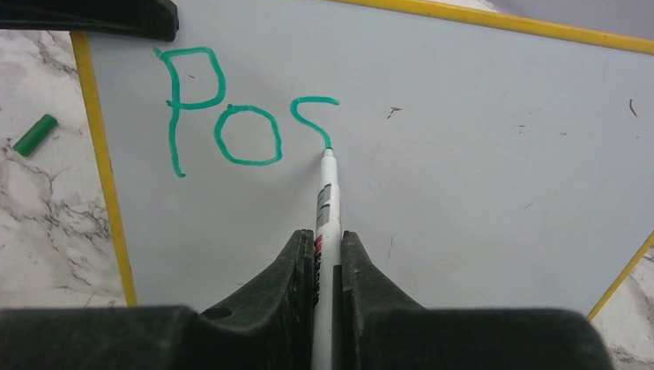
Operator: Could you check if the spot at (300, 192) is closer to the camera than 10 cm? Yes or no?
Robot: No.
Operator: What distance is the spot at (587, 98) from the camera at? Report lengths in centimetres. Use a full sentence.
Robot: The spot at (587, 98) lies at roughly 19.3 cm from the camera.
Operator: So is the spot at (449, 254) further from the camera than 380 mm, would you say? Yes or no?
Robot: No.
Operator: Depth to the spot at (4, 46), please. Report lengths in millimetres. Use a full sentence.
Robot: In this image, the depth of the spot at (4, 46) is roughly 374 mm.
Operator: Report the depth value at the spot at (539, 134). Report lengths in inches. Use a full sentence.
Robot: In camera coordinates, the spot at (539, 134) has a depth of 8.0 in.
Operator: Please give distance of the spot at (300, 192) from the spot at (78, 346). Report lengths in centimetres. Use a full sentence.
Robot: The real-world distance between the spot at (300, 192) and the spot at (78, 346) is approximately 17.5 cm.
